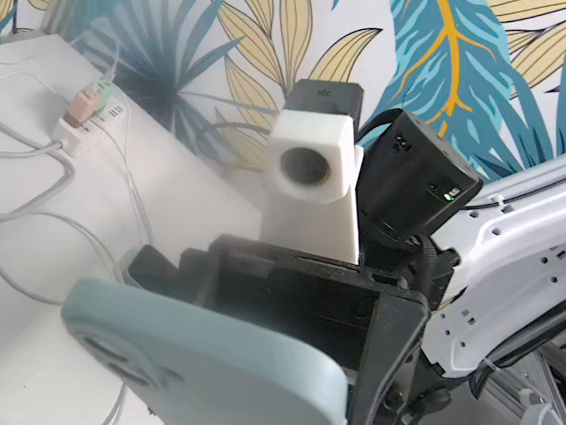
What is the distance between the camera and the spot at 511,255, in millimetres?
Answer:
about 399 millimetres
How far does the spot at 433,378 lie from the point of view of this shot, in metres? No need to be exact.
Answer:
about 0.60 metres
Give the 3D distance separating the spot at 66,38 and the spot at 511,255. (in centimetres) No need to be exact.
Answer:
about 83 centimetres
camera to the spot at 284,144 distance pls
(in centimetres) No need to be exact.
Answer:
about 20 centimetres
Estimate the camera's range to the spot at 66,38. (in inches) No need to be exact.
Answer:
about 33 inches
